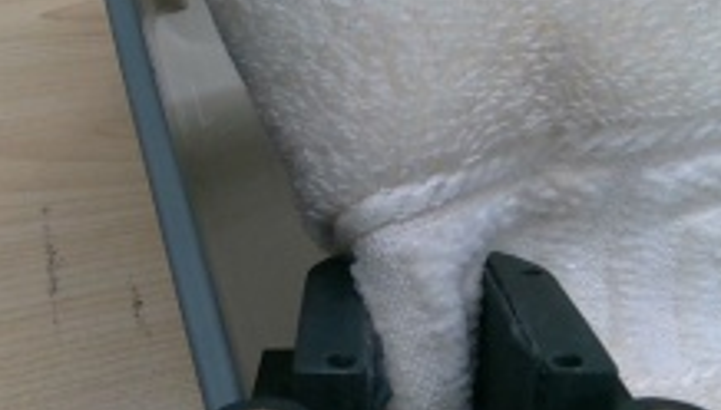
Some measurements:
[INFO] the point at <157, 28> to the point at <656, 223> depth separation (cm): 12
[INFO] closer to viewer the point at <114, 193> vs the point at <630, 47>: point at <630, 47>
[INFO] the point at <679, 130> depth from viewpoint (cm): 12
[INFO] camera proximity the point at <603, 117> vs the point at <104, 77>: point at <603, 117>
